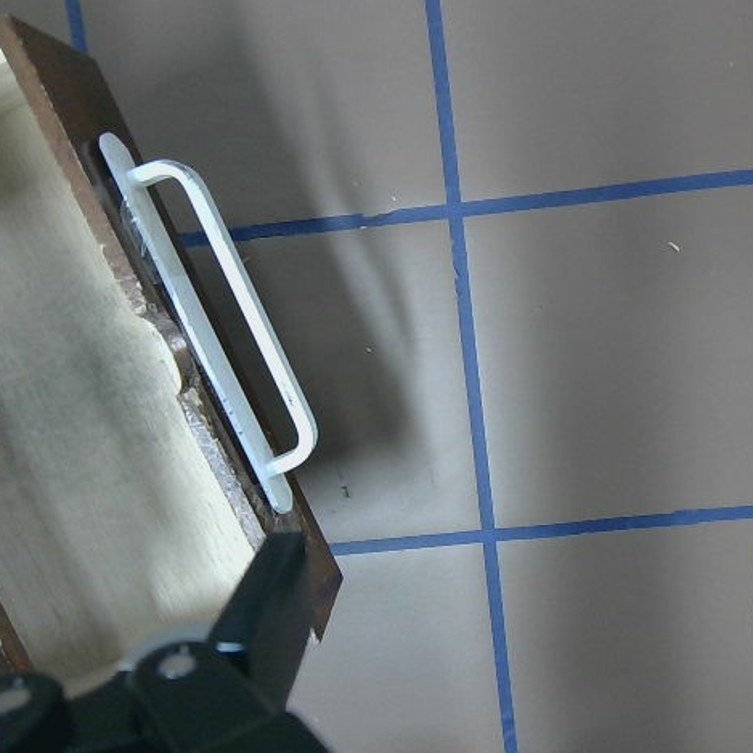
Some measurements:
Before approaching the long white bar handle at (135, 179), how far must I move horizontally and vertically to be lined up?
Left: 18.0 cm, then up: 8.4 cm.
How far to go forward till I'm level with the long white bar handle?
21.6 cm.
